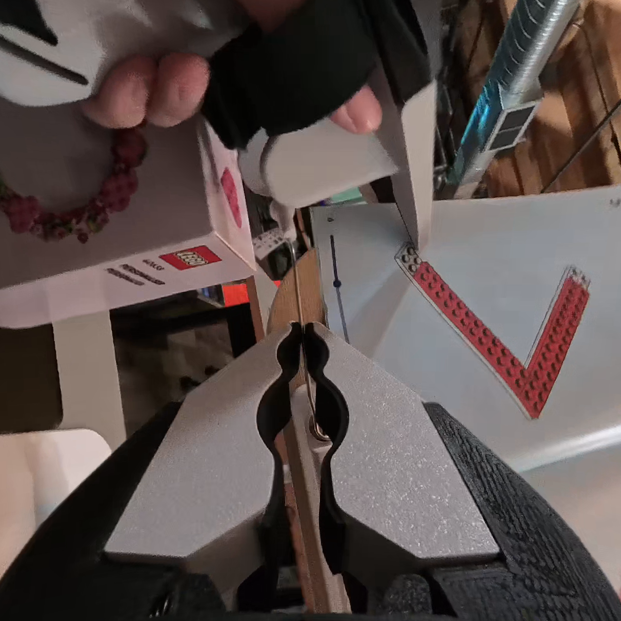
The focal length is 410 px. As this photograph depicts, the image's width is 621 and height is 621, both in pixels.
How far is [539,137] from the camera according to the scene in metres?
4.454

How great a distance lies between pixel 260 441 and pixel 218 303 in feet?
6.259

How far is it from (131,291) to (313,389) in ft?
0.375

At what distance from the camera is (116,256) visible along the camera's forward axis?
16.5cm

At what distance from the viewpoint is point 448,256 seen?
0.171 m

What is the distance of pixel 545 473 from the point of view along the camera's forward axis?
14.7 cm

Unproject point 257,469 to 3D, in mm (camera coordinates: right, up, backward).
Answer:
(-10, -31, -76)

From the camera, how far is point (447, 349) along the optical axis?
15.2cm

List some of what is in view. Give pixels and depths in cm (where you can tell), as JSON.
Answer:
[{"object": "tan backing board", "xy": [292, 296], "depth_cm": 16.5}, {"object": "metal wire", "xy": [305, 381]}, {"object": "white Lego box", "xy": [53, 254], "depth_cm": 16.9}]

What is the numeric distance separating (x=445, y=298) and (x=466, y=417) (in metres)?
0.046

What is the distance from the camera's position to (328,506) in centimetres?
6.9

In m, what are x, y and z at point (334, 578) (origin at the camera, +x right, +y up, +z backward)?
(0.008, -0.091, -0.129)

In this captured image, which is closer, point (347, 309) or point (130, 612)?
point (130, 612)

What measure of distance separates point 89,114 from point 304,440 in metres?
0.124

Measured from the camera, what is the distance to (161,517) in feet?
0.216

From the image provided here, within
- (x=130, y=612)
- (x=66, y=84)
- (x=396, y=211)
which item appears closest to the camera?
(x=130, y=612)

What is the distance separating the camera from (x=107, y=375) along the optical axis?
298 millimetres

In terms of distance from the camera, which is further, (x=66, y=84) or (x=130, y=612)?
(x=66, y=84)
